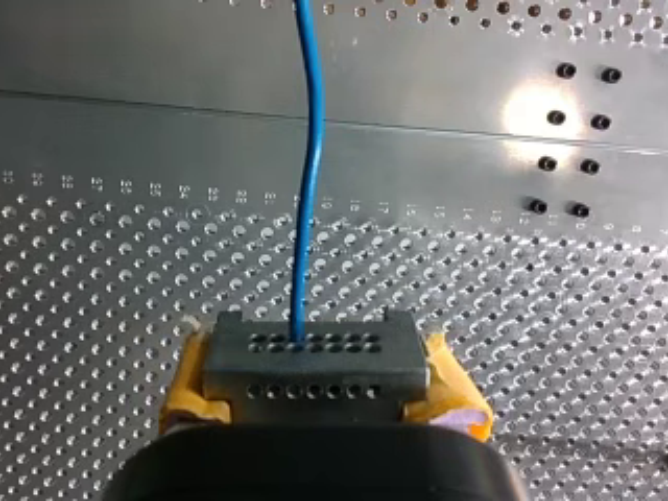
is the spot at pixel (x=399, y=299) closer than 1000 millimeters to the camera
yes
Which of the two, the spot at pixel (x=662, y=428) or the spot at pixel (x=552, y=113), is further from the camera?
The spot at pixel (x=662, y=428) is the more distant one.
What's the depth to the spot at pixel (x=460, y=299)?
Around 466 millimeters.
